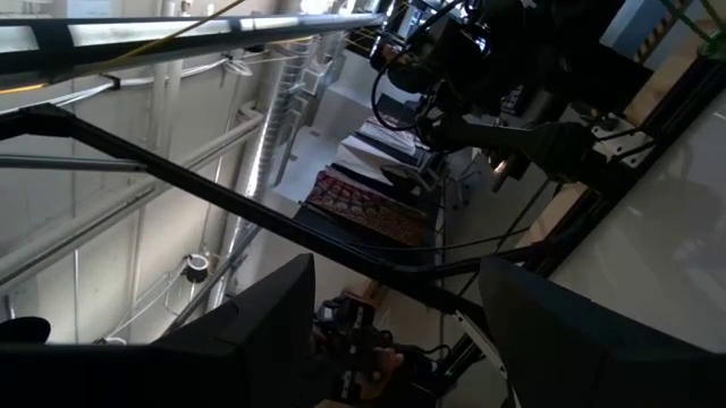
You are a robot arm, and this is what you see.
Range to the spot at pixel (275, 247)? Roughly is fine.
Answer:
5.32 metres
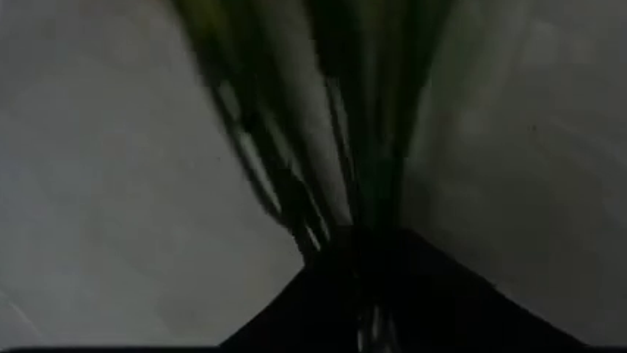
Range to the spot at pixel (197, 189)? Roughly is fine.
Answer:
0.13 metres
